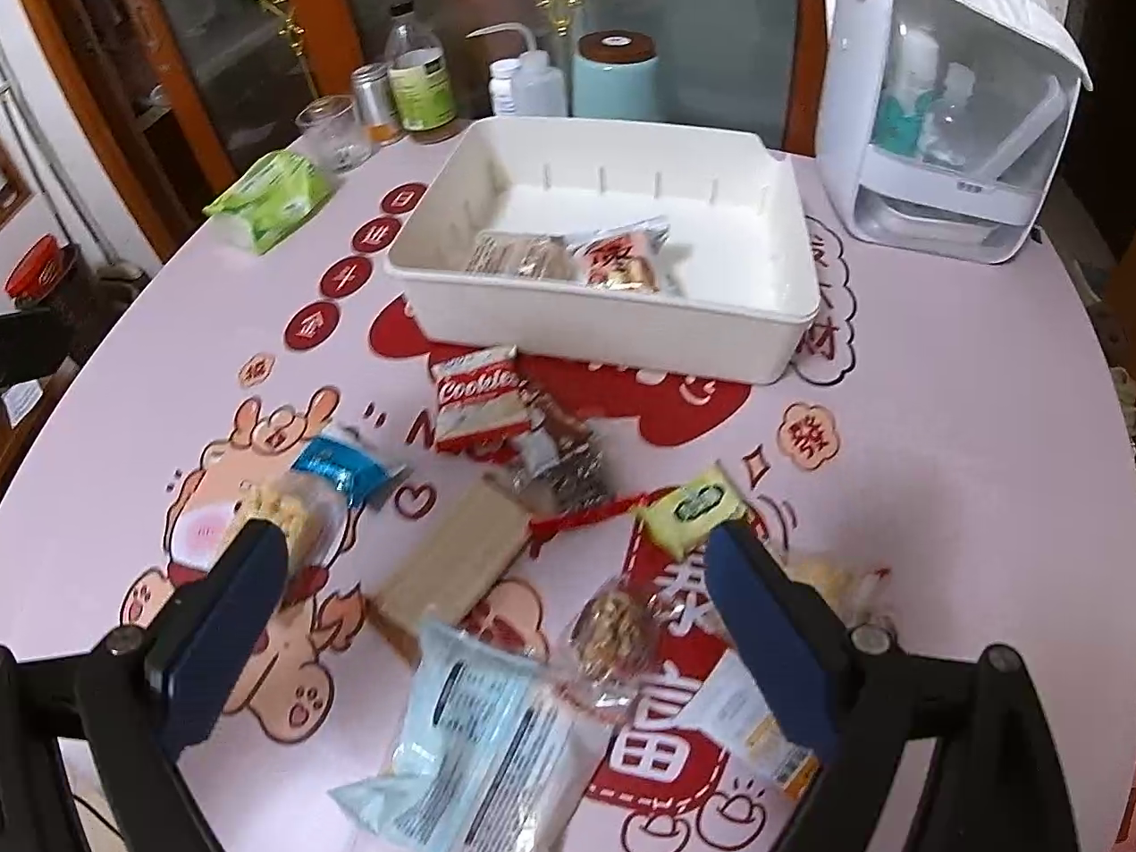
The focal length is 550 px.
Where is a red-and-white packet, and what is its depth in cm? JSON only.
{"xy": [481, 402], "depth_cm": 39.2}
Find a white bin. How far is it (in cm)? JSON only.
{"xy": [550, 176], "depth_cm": 55.9}
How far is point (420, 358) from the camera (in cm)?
45.5
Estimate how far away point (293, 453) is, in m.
0.414
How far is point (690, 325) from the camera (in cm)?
34.9
